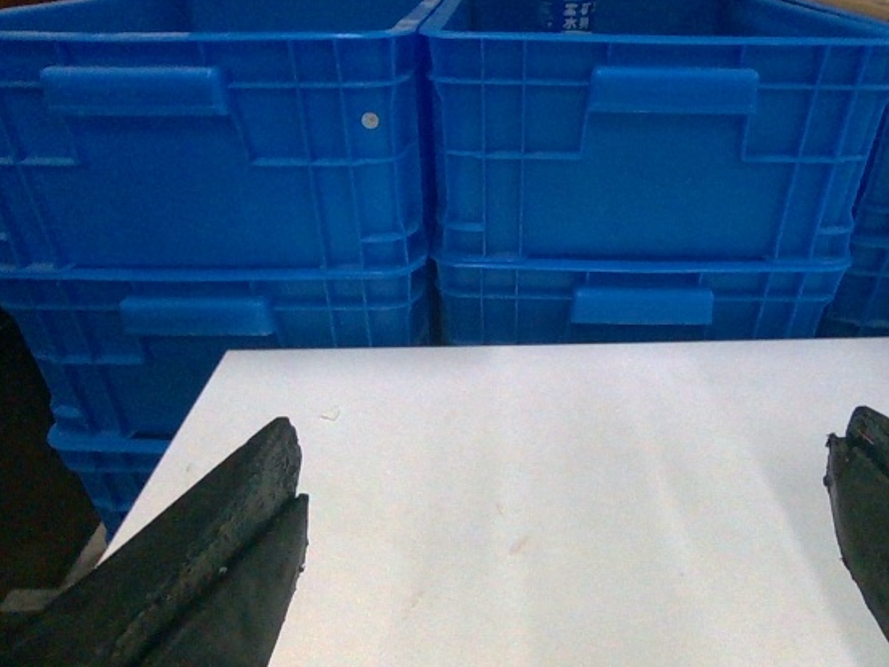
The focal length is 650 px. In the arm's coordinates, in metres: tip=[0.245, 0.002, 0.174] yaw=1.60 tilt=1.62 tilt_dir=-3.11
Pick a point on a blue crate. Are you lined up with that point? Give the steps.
Blue crate: pixel (698, 129)
Going straight down, the gripper lands: below the image
Error right in the image ≈ 0.115 m
Error up in the image ≈ 0.354 m
Image right, in the arm's axes = (cos(yaw), sin(yaw)) = (cos(1.60), sin(1.60)) = (-0.029, 1.000)
Image up, in the arm's axes = (-sin(yaw), cos(yaw)) = (-1.000, -0.029)
Move = error right * image right + error up * image up = 0.115 * (-0.029, 1.000) + 0.354 * (-1.000, -0.029) = (-0.357, 0.105) m
Target = tip + move = (0.245, 0.002) + (-0.357, 0.105) = (-0.112, 0.107) m
Distance to move = sqrt((-0.357)^2 + 0.105^2) = 0.372 m
Lined up (within 0.02 m)? 0.372 >= 0.02, so no
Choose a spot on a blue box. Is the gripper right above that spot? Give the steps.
Blue box: pixel (558, 301)
Going straight down, the gripper lands: below the image
Error right in the image ≈ 0.025 m
Error up in the image ≈ 0.356 m
Image right, in the arm's axes = (cos(yaw), sin(yaw)) = (cos(1.60), sin(1.60)) = (-0.029, 1.000)
Image up, in the arm's axes = (-sin(yaw), cos(yaw)) = (-1.000, -0.029)
Move = error right * image right + error up * image up = 0.025 * (-0.029, 1.000) + 0.356 * (-1.000, -0.029) = (-0.357, 0.015) m
Target = tip + move = (0.245, 0.002) + (-0.357, 0.015) = (-0.112, 0.017) m
Distance to move = sqrt((-0.357)^2 + 0.015^2) = 0.357 m
Lined up (within 0.02 m)? 0.357 >= 0.02, so no
